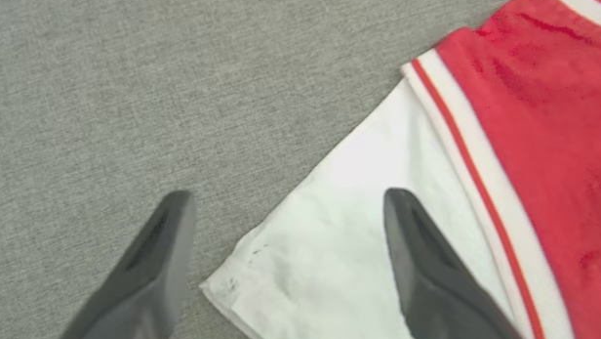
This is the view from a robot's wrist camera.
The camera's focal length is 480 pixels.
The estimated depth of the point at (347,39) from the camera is 8 inches.
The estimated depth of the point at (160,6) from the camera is 8 inches.
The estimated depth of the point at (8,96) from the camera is 8 inches.
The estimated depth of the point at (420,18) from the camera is 9 inches.
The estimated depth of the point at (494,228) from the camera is 8 inches.
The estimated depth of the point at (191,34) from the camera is 8 inches.
